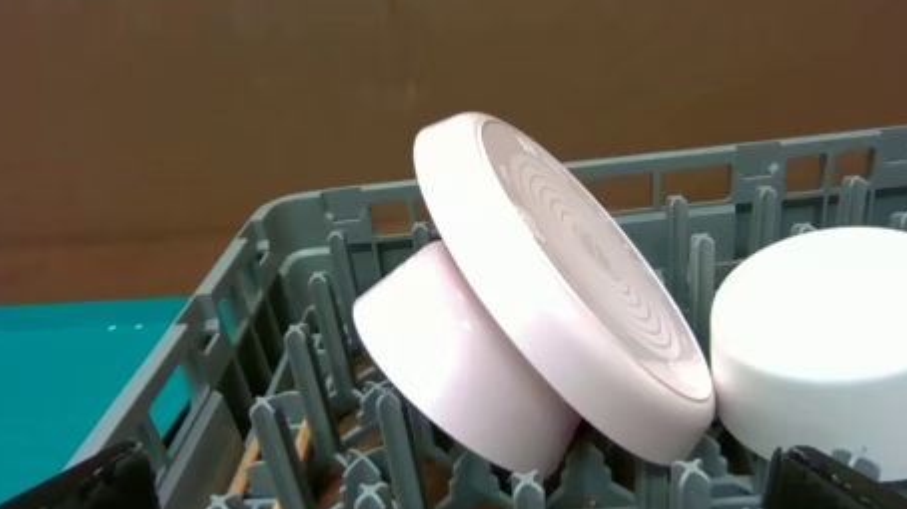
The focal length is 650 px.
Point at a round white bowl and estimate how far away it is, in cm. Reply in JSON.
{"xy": [568, 286], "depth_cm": 22.1}
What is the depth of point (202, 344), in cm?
33.6
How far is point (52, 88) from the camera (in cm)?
63.1
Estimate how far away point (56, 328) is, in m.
0.53
